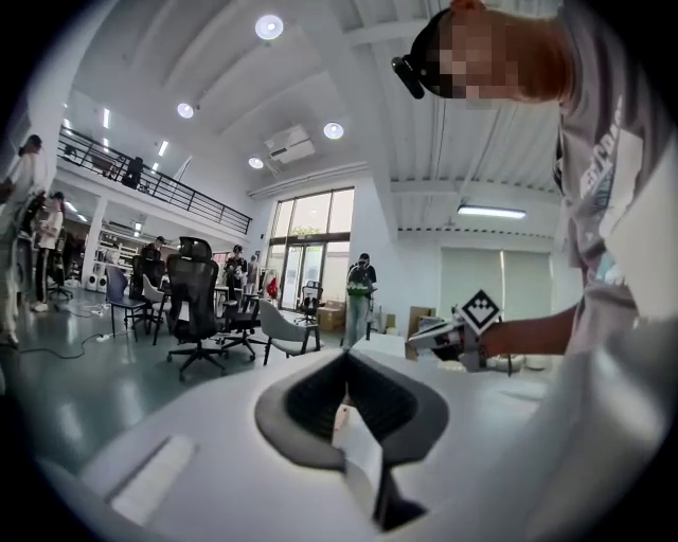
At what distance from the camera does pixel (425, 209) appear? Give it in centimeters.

roughly 286 centimeters

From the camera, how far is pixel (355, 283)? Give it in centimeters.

roughly 231 centimeters

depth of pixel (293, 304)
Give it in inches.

roughly 209 inches

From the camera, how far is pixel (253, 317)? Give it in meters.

roughly 1.68 meters

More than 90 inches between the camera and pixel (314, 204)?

yes

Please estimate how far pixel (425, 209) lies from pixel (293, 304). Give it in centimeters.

roughly 480 centimeters

